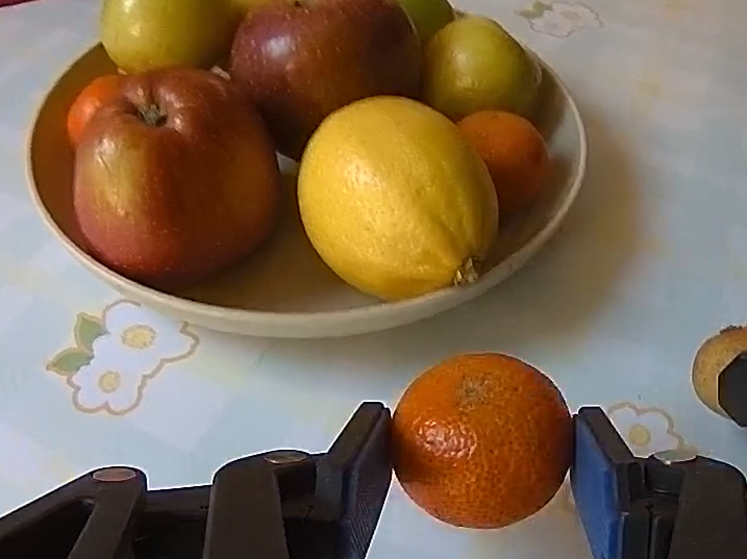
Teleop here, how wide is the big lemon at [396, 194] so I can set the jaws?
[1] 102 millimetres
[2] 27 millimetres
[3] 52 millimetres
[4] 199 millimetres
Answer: [3]
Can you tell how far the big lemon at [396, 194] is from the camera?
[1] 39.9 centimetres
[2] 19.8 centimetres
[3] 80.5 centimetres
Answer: [2]
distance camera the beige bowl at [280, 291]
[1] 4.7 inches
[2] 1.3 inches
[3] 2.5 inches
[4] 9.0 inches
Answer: [4]
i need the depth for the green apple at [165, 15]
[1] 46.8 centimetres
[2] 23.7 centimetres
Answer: [2]
